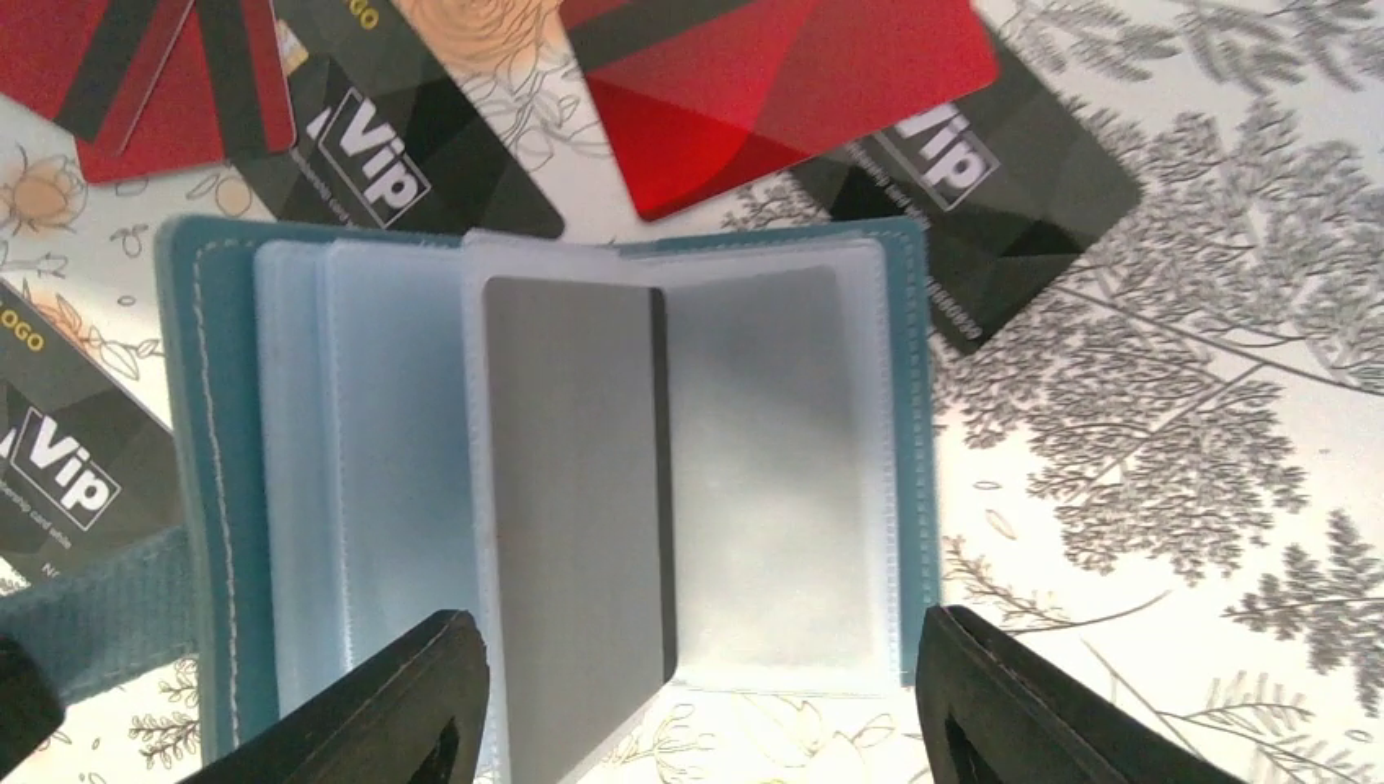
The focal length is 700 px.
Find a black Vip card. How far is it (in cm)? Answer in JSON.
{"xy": [993, 167], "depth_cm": 15.5}
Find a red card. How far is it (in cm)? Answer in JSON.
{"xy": [736, 85], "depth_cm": 15.7}
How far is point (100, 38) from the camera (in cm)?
16.4
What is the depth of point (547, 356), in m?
0.110
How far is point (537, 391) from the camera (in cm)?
10.8
